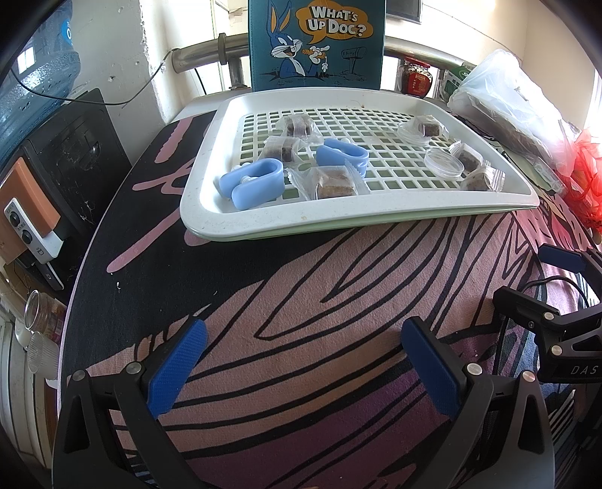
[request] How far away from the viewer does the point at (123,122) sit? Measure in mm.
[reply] About 279 millimeters.
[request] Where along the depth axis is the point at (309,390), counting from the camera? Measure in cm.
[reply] About 9.2 centimeters.
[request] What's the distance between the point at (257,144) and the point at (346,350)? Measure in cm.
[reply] About 18.7 centimeters.
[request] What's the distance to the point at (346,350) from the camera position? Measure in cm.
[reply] About 10.3 centimeters.
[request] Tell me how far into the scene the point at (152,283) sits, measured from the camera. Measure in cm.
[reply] About 12.3 centimeters.
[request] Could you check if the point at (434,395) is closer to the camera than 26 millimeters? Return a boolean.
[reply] False
